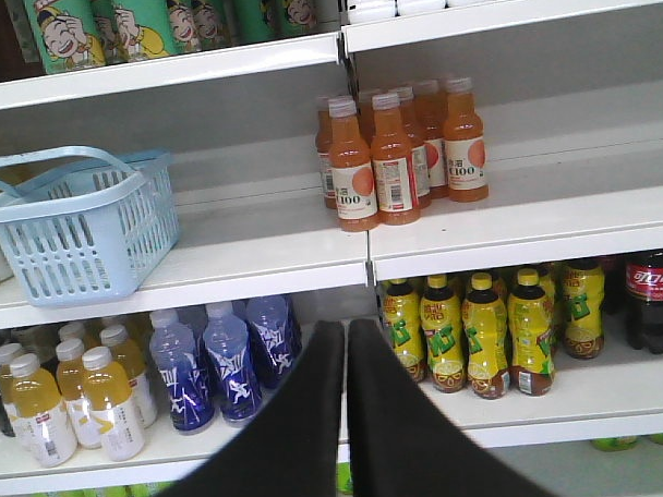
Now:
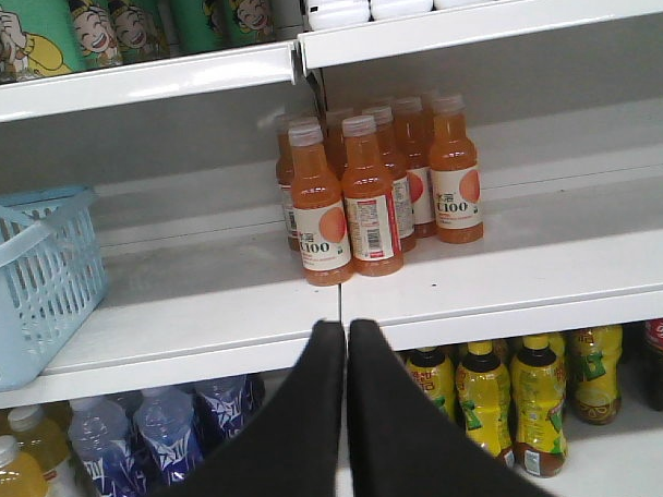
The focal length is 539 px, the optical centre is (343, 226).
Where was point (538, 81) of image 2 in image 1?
[539, 68]
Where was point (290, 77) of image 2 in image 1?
[335, 59]
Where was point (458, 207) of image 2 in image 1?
[466, 171]
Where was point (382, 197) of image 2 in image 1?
[403, 159]
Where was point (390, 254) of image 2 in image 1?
[409, 206]
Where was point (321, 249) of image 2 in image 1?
[353, 201]
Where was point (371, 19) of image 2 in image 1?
[397, 14]
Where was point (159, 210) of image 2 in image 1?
[217, 176]
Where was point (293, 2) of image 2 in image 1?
[333, 2]
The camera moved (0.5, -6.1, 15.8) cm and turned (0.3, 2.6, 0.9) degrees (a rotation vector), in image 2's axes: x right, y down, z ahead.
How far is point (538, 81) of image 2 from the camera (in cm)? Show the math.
Match in image 1: (539, 68)
Lens distortion: small
With the camera's turn undone = (539, 68) rotated by (-0.3, -2.6, -0.9) degrees = (509, 71)
Shift in x = 509 - 538 = -29 px
Pixels from centre = 509 - 343 = 166 px
Depth = (focal length * move right - pixels from centre * move ahead) / shift = (539 * 0.5 - 166 * 15.8) / (-29) = (269.5 - 2622.8) / (-29) = -2353.3 / (-29) = 81.1 cm
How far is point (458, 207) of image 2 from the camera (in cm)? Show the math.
Match in image 1: (466, 171)
Lens distortion: small
With the camera's turn undone = (466, 171) rotated by (-0.3, -2.6, -0.9) degrees = (440, 173)
Shift in y = 173 - 207 = -34 px
Pixels from centre = 173 - 226 = -53 px
Depth = (focal length * move down - pixels from centre * move ahead) / shift = (539 * (-6.1) - (-53) * 15.8) / (-34) = (-3287.9 - (-837.4)) / (-34) = -2450.5 / (-34) = 72.1 cm
